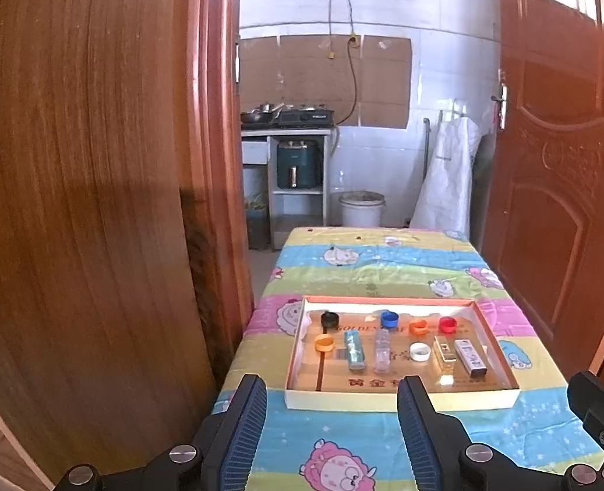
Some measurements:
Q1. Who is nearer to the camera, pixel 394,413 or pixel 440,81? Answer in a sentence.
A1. Of pixel 394,413 and pixel 440,81, the lower depth value goes to pixel 394,413.

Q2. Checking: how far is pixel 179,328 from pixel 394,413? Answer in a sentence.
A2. The estimated distance from pixel 394,413 to pixel 179,328 is 27.5 cm.

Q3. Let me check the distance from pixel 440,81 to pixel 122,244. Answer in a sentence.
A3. A string stretched from pixel 440,81 to pixel 122,244 would measure 245.2 cm.

